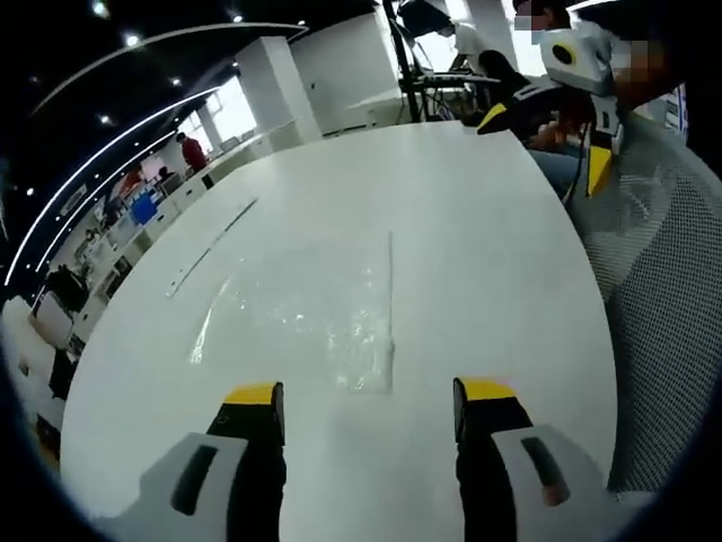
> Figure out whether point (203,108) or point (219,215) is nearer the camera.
Point (219,215)
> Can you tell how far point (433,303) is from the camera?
18.9 cm
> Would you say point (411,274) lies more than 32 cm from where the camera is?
No
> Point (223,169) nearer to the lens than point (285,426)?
No
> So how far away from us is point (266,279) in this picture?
27.1 cm
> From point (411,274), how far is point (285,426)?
16.6 cm
